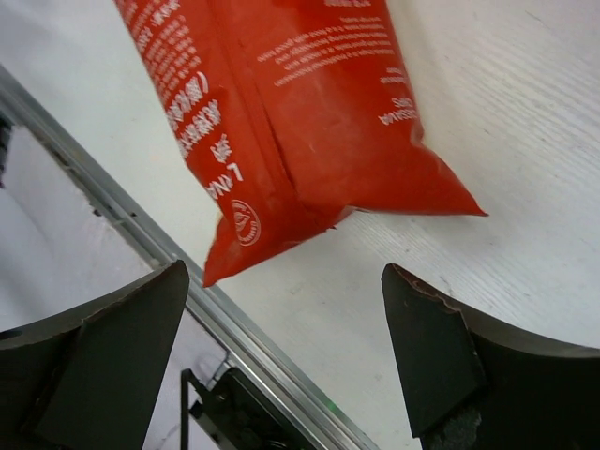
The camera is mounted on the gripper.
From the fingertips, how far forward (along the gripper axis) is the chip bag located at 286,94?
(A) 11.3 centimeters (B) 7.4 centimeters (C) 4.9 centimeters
(B) 7.4 centimeters

